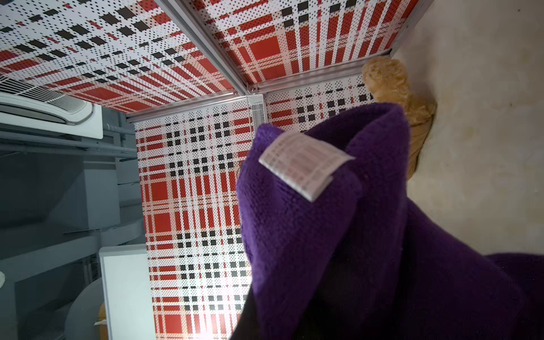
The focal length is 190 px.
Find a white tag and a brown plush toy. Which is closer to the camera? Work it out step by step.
White tag: at (303, 159), depth ≈ 6.9 cm
Brown plush toy: at (384, 71), depth ≈ 35.5 cm
Depths: 6.9 < 35.5
Closer: white tag
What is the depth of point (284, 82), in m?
0.634
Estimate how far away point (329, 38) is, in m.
0.485
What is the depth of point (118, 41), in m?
0.389
